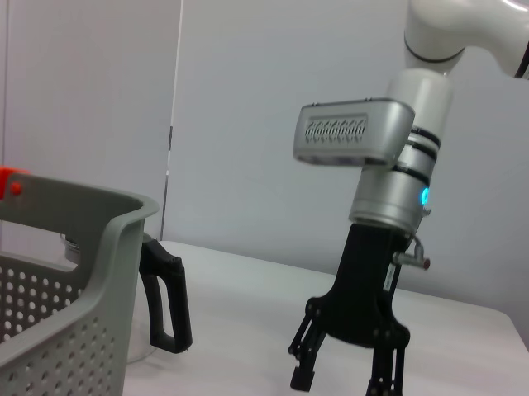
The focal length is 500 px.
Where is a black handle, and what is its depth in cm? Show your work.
Location: (160, 264)
Opposite edges: (157, 241), (174, 353)
Size in the image = sqrt((174 - 157)**2 + (353 - 241)**2) = 113 px
True size ~ 10.9 cm
Depth = focal length * true size / size in the image = 500 * 10.9 / 113 = 48.2 cm
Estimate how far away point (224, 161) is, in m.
0.871
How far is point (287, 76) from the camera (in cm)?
82.7
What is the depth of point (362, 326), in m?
0.391
